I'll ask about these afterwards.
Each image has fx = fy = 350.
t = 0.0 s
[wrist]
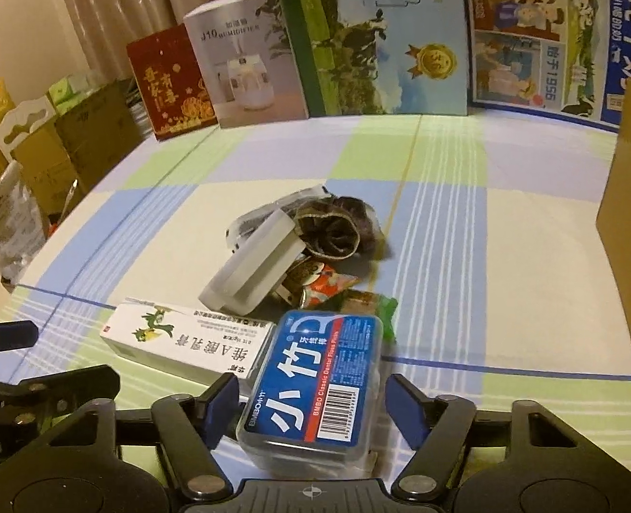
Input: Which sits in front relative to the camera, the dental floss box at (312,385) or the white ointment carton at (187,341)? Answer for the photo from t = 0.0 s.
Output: The dental floss box.
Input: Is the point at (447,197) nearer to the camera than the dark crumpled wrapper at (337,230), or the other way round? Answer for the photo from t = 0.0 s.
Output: The dark crumpled wrapper at (337,230).
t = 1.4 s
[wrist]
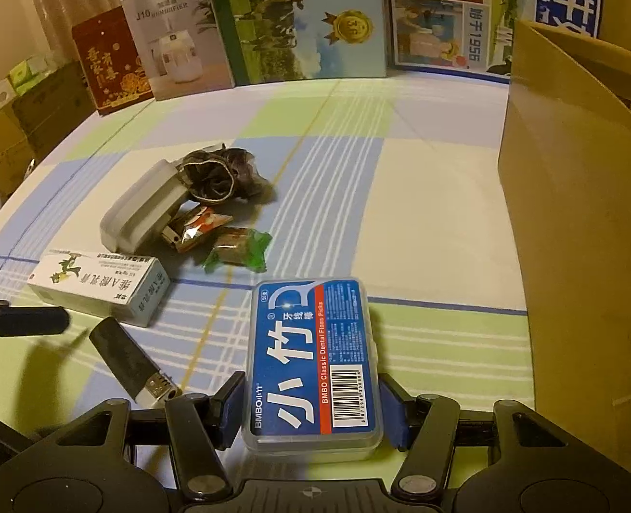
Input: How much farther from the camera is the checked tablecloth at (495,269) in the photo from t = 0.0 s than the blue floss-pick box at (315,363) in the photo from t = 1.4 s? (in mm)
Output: 96 millimeters.
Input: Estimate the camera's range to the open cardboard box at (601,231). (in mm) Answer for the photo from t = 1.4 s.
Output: 94 millimeters.
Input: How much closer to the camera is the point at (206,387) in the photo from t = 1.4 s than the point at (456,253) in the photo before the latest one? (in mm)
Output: 66 millimeters.
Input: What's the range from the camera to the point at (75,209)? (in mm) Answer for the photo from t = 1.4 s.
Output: 316 millimeters.
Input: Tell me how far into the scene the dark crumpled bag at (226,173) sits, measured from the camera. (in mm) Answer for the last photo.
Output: 236 millimeters.
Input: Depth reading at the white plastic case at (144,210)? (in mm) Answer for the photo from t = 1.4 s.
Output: 205 millimeters.
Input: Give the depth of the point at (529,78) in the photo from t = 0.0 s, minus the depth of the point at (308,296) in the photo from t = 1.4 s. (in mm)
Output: 207 millimeters.
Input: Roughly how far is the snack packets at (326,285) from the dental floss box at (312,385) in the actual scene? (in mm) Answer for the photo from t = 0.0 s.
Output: 73 millimeters.
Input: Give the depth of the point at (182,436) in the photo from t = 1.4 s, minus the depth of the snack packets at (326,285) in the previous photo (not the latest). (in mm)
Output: -140 millimeters.
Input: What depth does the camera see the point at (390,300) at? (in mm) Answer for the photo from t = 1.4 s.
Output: 196 millimeters.
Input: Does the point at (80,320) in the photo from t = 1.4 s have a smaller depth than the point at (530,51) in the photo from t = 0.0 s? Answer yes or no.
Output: Yes.
